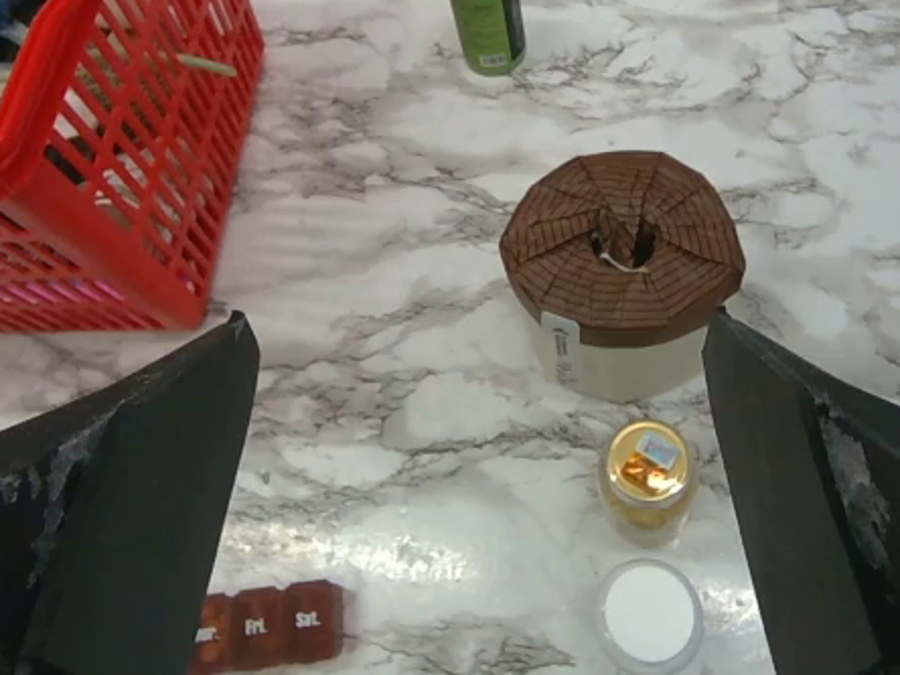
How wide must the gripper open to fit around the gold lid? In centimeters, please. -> 3.9cm.
